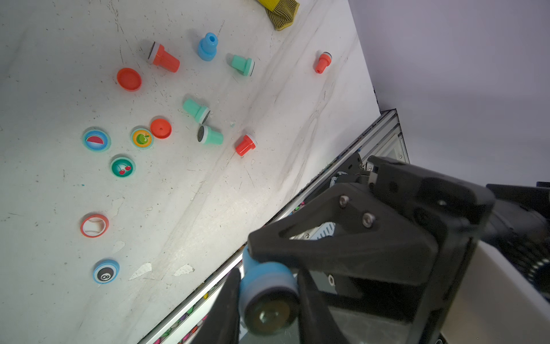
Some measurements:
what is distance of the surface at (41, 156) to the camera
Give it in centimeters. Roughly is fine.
22 cm.
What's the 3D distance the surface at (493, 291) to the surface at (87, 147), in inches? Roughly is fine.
14 in.
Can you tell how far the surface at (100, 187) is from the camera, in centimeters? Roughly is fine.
25 cm.
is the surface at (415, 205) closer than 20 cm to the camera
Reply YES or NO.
YES.
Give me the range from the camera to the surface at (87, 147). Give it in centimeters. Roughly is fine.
24 cm.
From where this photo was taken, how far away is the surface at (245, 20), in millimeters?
335 mm.
